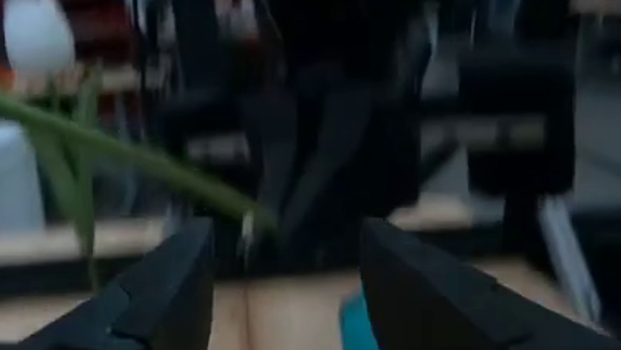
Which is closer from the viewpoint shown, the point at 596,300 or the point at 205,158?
the point at 205,158

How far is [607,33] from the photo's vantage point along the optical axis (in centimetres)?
486.8

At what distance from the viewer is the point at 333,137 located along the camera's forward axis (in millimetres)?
208

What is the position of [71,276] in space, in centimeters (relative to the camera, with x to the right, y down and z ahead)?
(-28.7, 12.3, 58.7)

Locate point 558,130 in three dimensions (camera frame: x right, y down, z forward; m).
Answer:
(0.092, -0.017, 0.202)

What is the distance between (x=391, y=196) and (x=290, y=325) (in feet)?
1.137

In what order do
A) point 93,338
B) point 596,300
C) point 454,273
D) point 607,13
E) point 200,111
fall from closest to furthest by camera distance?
point 93,338
point 454,273
point 200,111
point 596,300
point 607,13

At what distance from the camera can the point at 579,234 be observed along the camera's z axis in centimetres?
65.7

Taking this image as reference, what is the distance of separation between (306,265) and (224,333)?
0.138 metres

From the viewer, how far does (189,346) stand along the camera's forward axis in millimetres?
79

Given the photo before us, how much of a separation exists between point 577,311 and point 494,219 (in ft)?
0.561

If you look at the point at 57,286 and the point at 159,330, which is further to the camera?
the point at 57,286

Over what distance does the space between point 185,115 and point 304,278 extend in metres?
0.391

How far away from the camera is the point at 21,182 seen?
2265 millimetres

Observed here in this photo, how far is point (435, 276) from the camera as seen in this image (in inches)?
3.18

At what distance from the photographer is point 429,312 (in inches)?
3.10

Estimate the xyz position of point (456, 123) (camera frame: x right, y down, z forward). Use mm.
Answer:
(58, -21, 214)

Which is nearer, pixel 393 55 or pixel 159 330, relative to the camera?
pixel 159 330

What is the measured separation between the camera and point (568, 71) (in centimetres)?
19.5

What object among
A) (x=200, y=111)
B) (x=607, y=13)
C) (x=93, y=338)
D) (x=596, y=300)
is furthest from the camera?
(x=607, y=13)

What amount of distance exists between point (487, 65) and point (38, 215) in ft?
8.636

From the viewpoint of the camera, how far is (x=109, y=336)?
0.058 meters

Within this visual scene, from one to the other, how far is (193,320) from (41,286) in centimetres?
58.3
